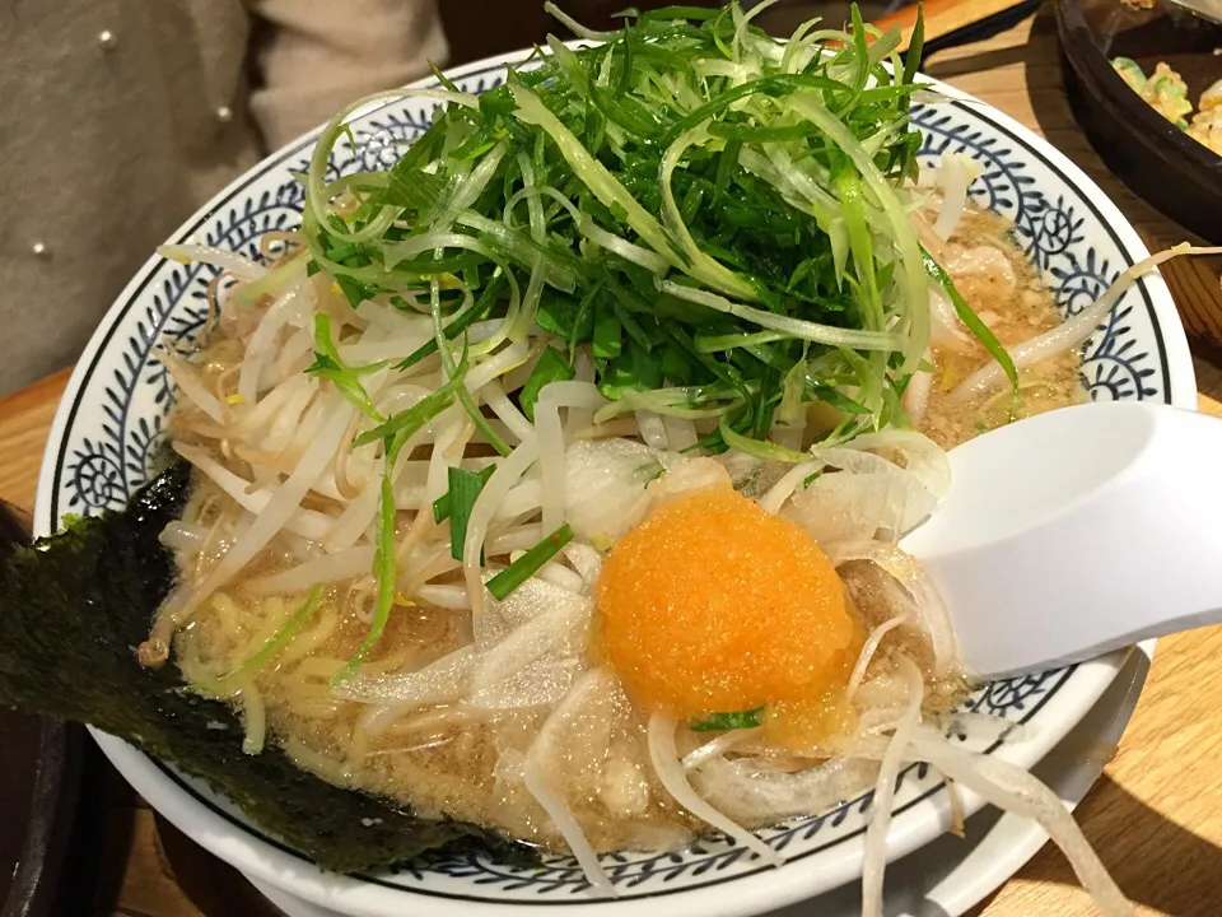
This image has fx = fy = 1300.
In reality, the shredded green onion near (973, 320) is 0.3 cm wide.
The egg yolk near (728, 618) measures 4.2 cm across.
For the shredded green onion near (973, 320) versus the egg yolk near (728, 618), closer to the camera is the egg yolk.
